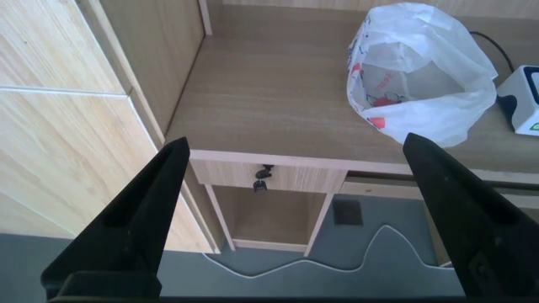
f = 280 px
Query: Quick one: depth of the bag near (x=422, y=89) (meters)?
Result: 0.541 meters from the camera.
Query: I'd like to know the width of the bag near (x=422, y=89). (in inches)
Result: It measures about 9.6 inches.
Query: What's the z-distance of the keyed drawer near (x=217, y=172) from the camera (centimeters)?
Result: 53.8 centimeters or so.
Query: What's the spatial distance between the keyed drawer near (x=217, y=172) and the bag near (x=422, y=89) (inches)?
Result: Somewhere around 17.0 inches.
